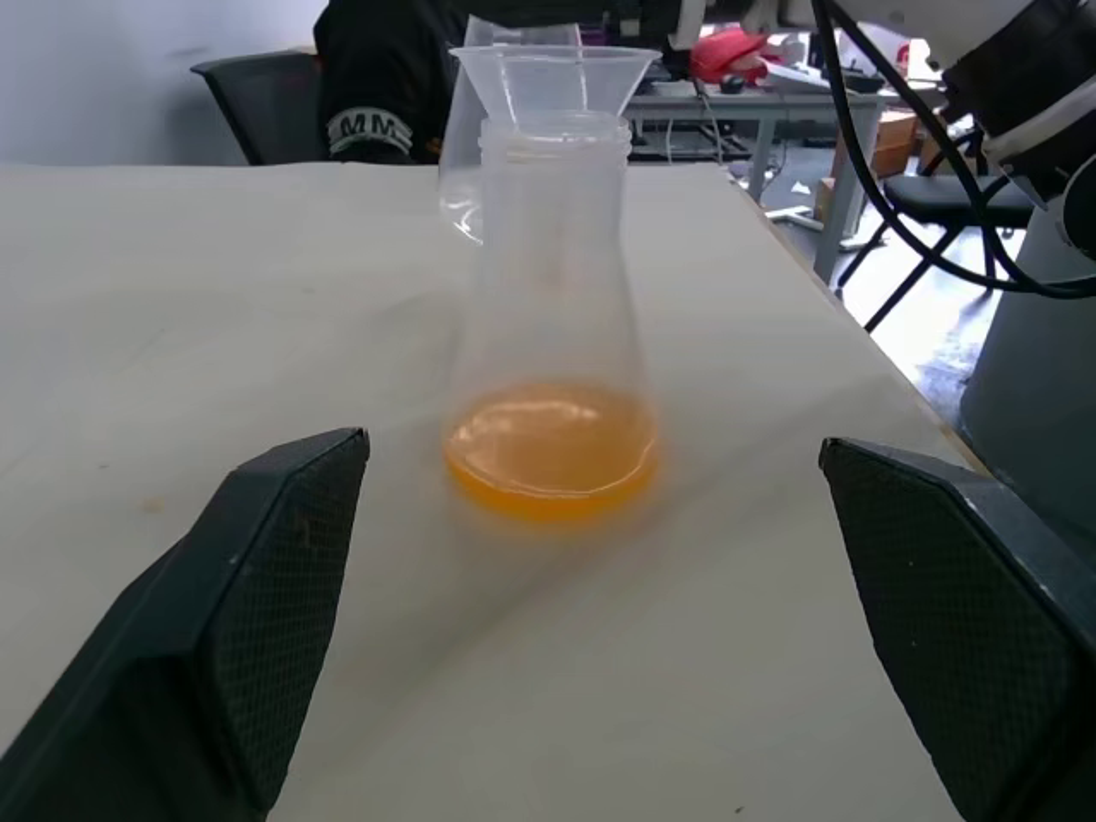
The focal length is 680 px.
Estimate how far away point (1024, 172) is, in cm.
29.3
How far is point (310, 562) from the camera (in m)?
0.076
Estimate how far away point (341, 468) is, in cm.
8.9
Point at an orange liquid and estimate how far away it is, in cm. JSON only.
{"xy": [531, 446], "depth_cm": 26.5}
